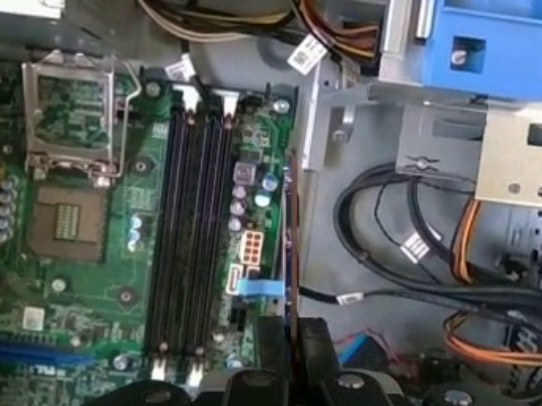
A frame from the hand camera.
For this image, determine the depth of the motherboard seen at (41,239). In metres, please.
0.347
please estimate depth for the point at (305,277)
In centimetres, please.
37.7
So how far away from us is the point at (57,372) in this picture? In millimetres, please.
361
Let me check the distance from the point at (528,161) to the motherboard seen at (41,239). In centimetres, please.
25.6
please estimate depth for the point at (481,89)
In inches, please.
7.8
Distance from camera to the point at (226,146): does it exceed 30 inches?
no
